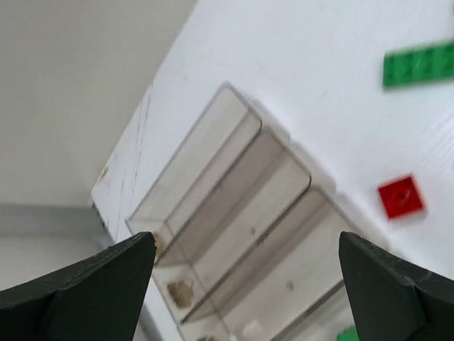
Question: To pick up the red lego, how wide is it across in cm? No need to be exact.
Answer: 3 cm

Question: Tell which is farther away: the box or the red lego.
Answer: the box

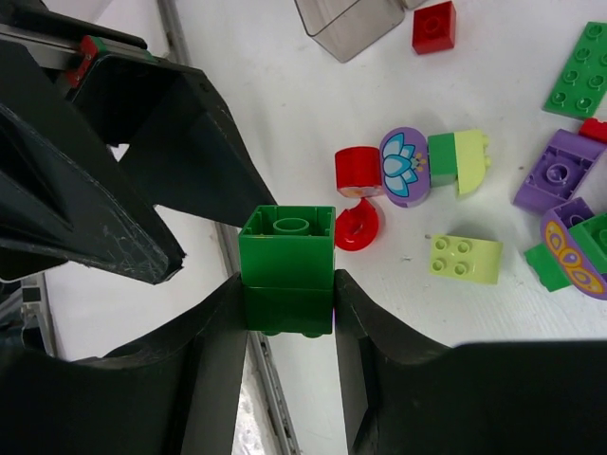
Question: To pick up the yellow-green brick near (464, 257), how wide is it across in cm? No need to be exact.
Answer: 3 cm

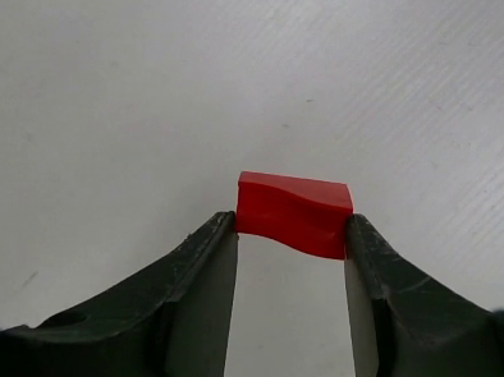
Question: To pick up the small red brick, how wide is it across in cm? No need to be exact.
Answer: 2 cm

